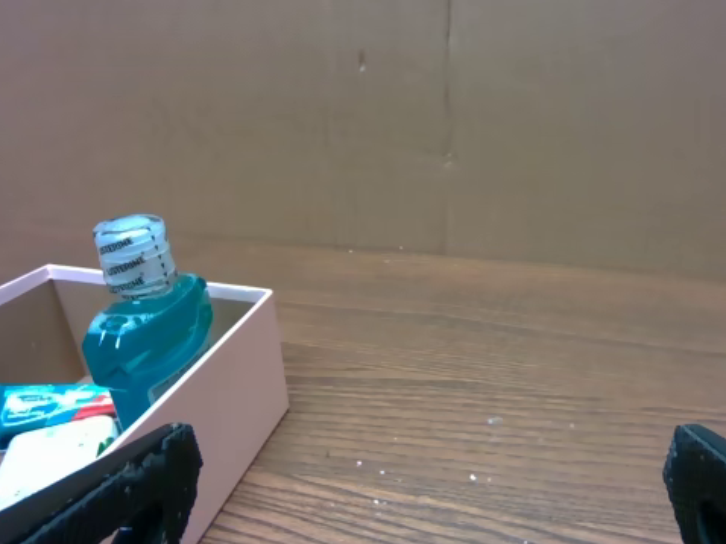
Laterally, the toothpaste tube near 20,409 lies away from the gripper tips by 256 mm left.
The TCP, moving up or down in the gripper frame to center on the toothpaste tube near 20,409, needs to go 135 mm down.
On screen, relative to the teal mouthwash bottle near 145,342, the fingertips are lower.
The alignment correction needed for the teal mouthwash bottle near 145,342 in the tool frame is 139 mm left and 61 mm down.
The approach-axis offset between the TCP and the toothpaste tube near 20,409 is 169 mm.
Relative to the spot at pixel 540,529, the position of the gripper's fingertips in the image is higher.
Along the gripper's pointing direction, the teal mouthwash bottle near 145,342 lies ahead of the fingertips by 132 mm.
